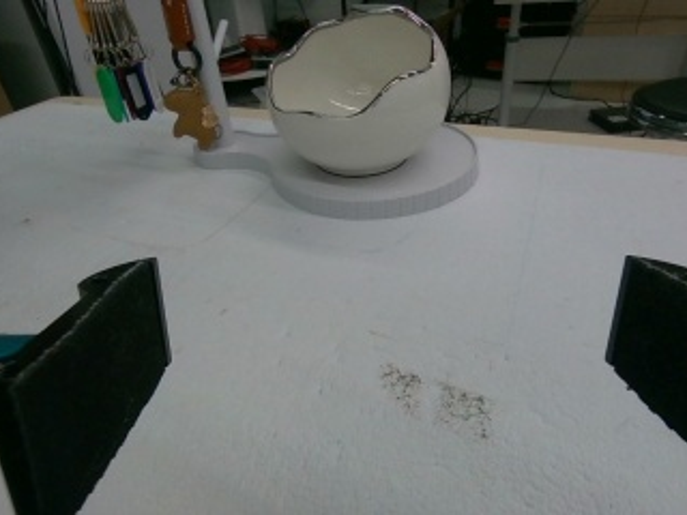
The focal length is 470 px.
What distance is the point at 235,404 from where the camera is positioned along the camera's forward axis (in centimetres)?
20.8

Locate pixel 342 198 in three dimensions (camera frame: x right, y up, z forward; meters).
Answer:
(-0.001, 0.041, 0.328)

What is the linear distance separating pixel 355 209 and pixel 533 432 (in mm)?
186

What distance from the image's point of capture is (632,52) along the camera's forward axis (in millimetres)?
1593

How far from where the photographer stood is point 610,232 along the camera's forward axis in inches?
11.46

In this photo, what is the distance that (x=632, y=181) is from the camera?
34.1cm

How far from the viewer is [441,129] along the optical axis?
0.410 m

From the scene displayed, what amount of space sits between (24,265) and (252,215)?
0.158 meters

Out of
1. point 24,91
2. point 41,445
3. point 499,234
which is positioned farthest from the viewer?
point 24,91

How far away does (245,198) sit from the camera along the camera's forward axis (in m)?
0.367

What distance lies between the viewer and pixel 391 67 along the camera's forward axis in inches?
14.28

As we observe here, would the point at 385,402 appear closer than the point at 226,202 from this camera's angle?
Yes

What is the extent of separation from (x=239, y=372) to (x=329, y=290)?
7.1 centimetres

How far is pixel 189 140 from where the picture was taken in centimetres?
48.3

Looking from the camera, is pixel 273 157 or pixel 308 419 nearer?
pixel 308 419

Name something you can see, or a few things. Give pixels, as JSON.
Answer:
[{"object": "bowl", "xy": [359, 97]}, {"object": "brown keyring", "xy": [189, 108]}]

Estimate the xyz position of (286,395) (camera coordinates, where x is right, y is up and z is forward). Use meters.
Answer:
(-0.026, -0.062, 0.210)

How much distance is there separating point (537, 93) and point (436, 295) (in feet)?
7.947
